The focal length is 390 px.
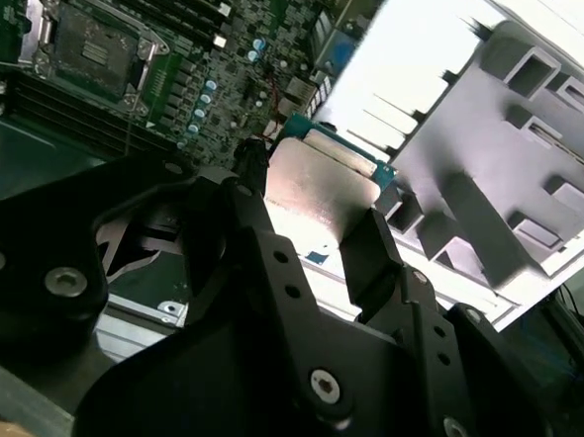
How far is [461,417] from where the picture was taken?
0.241 feet

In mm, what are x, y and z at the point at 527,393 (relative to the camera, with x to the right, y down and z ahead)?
(54, 40, 90)

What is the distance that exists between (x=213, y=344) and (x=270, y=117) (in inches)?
10.40

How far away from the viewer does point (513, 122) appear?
1.107ft

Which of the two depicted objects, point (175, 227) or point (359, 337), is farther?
point (175, 227)

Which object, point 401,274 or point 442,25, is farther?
point 442,25

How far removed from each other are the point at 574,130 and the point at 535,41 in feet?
0.317

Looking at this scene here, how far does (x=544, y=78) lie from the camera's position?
290 millimetres

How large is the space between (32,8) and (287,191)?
0.873 feet

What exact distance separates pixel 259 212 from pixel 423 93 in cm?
28.3

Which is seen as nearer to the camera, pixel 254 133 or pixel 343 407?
pixel 343 407

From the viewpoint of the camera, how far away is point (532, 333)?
1.703 meters

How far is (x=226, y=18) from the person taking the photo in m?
0.287

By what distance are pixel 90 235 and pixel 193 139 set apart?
28.4 centimetres

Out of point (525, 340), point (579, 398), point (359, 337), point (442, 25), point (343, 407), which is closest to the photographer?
point (343, 407)

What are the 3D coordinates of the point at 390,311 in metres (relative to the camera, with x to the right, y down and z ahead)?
(0.028, 0.027, 0.112)

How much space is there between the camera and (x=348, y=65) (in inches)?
6.55

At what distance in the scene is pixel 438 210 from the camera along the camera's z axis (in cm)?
39.9

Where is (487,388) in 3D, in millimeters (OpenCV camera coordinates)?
(49, 42, 98)

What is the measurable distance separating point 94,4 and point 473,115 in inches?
12.54

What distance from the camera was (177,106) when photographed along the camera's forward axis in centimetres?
32.5

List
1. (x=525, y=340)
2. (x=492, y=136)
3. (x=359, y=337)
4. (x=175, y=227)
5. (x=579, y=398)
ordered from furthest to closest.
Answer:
(x=579, y=398) → (x=525, y=340) → (x=492, y=136) → (x=175, y=227) → (x=359, y=337)

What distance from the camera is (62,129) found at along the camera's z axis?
0.338 m
